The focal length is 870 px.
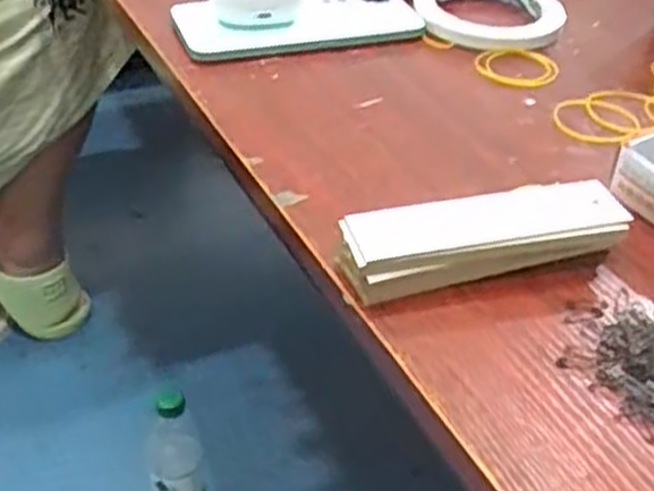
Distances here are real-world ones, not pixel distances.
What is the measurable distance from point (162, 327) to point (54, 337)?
39.8 centimetres

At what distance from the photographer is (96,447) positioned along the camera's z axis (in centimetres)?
120.7

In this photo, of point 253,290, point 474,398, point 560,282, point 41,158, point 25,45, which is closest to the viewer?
point 474,398

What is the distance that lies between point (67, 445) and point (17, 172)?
0.39 m

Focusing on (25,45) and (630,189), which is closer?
(630,189)

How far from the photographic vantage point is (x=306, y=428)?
126.0 cm

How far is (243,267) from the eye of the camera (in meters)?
1.78

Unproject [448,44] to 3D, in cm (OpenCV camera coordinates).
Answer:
(8.2, -13.6, 58.4)

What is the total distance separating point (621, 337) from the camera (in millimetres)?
361

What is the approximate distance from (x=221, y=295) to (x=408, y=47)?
1.24 metres

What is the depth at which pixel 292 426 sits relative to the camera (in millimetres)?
1259

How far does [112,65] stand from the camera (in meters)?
1.03

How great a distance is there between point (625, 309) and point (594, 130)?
16.5cm

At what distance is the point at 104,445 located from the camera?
1.21m

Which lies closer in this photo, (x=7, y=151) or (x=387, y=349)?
(x=387, y=349)

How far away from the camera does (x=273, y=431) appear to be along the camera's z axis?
1250mm

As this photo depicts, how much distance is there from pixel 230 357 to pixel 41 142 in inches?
17.84

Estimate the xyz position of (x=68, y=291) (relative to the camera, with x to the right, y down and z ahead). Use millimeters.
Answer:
(-395, 71, 1327)

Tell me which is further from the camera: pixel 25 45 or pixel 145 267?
pixel 145 267

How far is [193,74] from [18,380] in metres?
0.91

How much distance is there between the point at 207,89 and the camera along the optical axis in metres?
0.53

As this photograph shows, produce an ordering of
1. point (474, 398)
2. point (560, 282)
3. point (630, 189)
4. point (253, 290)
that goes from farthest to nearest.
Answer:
point (253, 290) → point (630, 189) → point (560, 282) → point (474, 398)

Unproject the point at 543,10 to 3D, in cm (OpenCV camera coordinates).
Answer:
(15.5, -16.8, 61.7)
